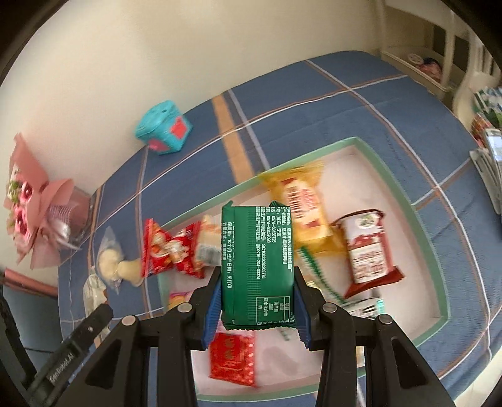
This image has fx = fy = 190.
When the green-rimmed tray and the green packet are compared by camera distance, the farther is the green-rimmed tray.
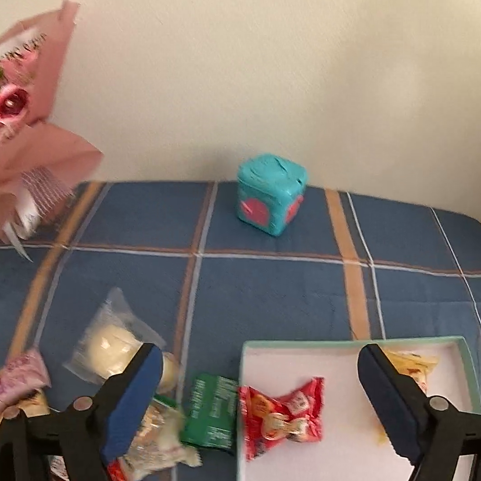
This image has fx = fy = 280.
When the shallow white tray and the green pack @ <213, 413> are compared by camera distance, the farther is the shallow white tray.
